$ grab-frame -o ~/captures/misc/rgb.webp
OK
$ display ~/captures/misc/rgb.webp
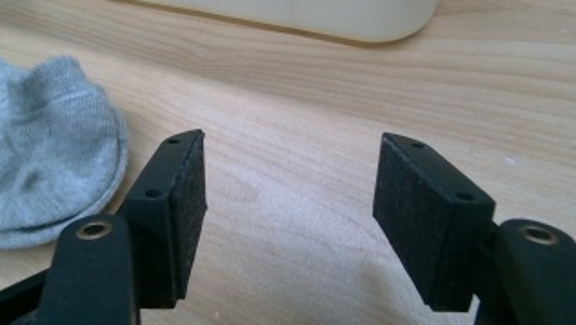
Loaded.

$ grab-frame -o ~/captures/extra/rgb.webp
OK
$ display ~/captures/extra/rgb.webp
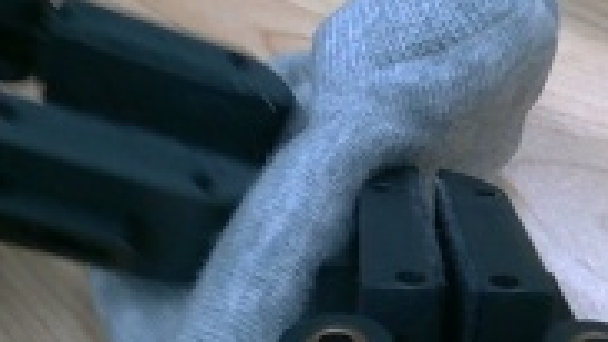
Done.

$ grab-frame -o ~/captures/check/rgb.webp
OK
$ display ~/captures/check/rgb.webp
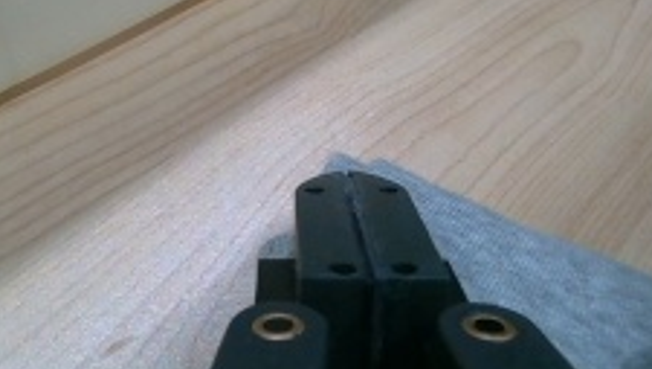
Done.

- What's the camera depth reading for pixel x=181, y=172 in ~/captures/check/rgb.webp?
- The camera is separated from pixel x=181, y=172 in ~/captures/check/rgb.webp by 14.3 cm.
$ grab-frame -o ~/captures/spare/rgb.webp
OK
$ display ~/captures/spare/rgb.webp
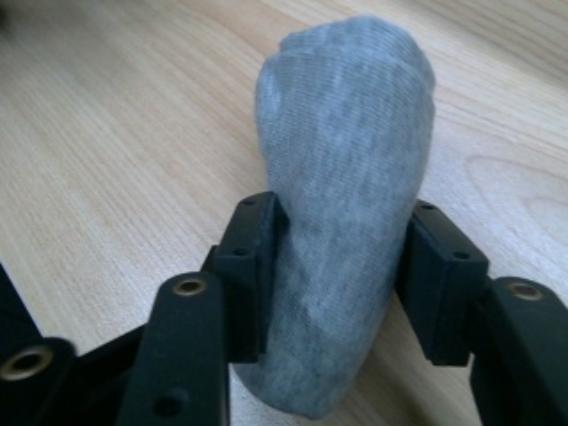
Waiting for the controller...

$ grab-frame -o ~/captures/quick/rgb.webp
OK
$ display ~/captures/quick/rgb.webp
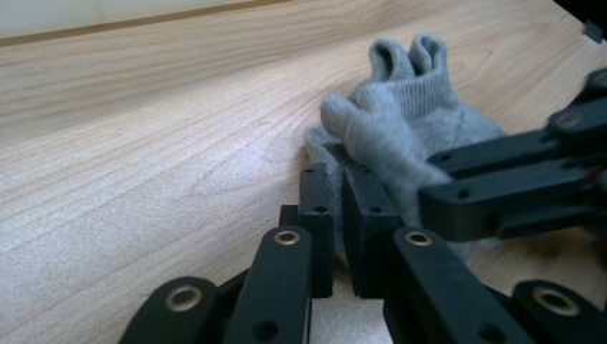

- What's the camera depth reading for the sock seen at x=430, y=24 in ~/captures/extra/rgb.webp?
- Seen from the camera, the sock seen at x=430, y=24 in ~/captures/extra/rgb.webp lies at a depth of 8.7 cm.
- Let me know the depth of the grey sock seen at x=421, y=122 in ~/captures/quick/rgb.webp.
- The estimated depth of the grey sock seen at x=421, y=122 in ~/captures/quick/rgb.webp from the camera is 11.2 cm.
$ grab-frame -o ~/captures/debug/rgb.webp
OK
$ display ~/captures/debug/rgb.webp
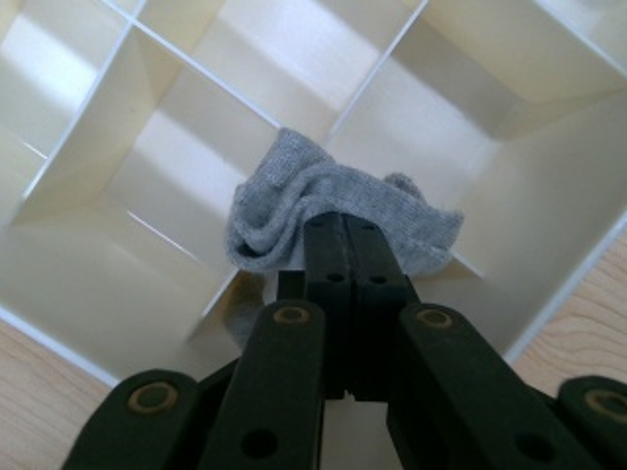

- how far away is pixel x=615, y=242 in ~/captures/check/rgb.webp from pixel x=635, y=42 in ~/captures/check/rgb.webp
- Measured point to point, pixel x=635, y=42 in ~/captures/check/rgb.webp and pixel x=615, y=242 in ~/captures/check/rgb.webp are 8.5 cm apart.
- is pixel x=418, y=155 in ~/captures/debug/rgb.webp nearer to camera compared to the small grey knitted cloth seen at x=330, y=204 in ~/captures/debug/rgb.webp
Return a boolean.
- False
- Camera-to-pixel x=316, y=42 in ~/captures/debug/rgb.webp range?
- Measured from the camera, pixel x=316, y=42 in ~/captures/debug/rgb.webp is 15.2 cm away.
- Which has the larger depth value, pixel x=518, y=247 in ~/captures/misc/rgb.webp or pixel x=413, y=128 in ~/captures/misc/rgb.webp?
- From the camera's viewpoint, the farther of pixel x=518, y=247 in ~/captures/misc/rgb.webp and pixel x=413, y=128 in ~/captures/misc/rgb.webp is pixel x=413, y=128 in ~/captures/misc/rgb.webp.
